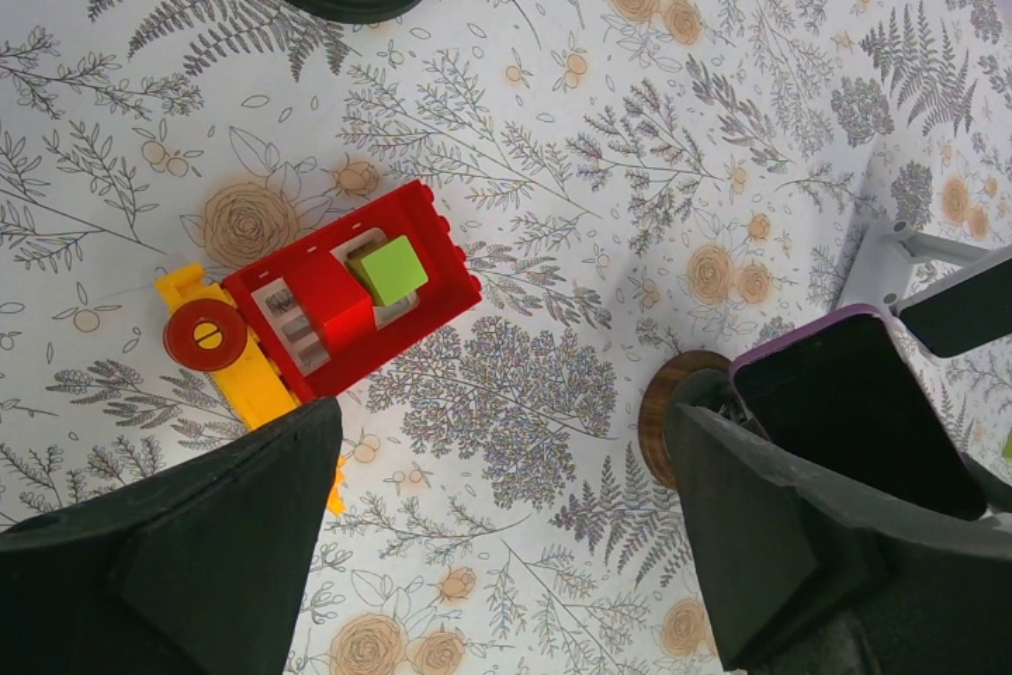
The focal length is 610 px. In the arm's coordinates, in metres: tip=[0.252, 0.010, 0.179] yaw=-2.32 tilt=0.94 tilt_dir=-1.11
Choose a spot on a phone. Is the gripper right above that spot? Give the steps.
Phone: pixel (831, 393)
Going straight down, the gripper lands at: (376, 379)
Offset right in the picture ≈ 0.194 m
Offset up in the picture ≈ -0.006 m
Picture right, in the arm's axes = (cos(yaw), sin(yaw)) = (cos(-2.32), sin(-2.32)) = (-0.681, -0.732)
Picture up, in the arm's axes = (-sin(yaw), cos(yaw)) = (0.732, -0.681)
Move = offset right × picture right + offset up × picture up = 0.194 × (-0.681, -0.732) + (-0.006) × (0.732, -0.681) = (-0.137, -0.138) m
Goal = tip + move = (0.252, 0.010) + (-0.137, -0.138) = (0.115, -0.128) m
Length of the move = √((-0.137)² + (-0.138)²) = 0.194 m
Lined up (within 0.02 m)? 0.194 ≥ 0.02, so no
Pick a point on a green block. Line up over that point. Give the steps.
Green block: pixel (388, 267)
Going straight down, the gripper lands at: (376, 379)
Offset right in the picture ≈ 0.007 m
Offset up in the picture ≈ 0.050 m
Picture right, in the arm's axes = (cos(yaw), sin(yaw)) = (cos(-2.32), sin(-2.32)) = (-0.681, -0.732)
Picture up, in the arm's axes = (-sin(yaw), cos(yaw)) = (0.732, -0.681)
Move = offset right × picture right + offset up × picture up = 0.007 × (-0.681, -0.732) + 0.050 × (0.732, -0.681) = (0.032, -0.039) m
Goal = tip + move = (0.252, 0.010) + (0.032, -0.039) = (0.284, -0.029) m
Length of the move = √(0.032² + (-0.039)²) = 0.050 m
Already lined up (within 0.02 m)? 0.050 ≥ 0.02, so no
